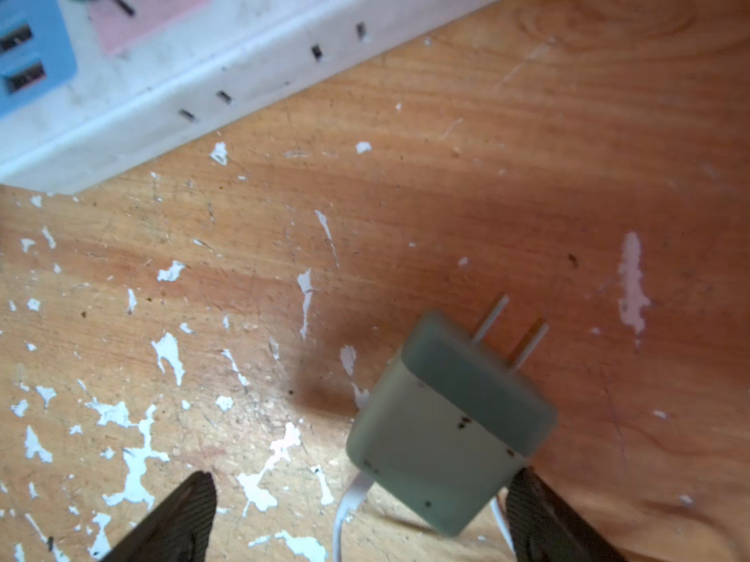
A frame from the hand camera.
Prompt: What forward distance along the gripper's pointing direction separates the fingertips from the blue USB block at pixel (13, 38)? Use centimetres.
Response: 5.6 centimetres

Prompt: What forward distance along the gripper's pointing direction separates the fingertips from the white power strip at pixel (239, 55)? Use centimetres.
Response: 3.9 centimetres

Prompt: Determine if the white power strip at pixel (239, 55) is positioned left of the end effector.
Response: yes

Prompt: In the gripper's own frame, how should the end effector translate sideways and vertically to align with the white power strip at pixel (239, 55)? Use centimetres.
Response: left 2.9 centimetres and up 9.9 centimetres

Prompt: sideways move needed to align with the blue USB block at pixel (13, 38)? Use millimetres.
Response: left 97 millimetres

